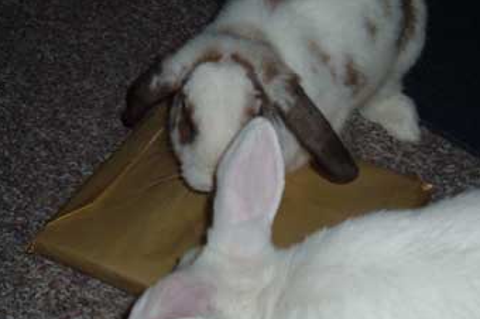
**Estimate the physical length of the brown paper package at (177, 215) from the picture.**
approximately 34.6 cm

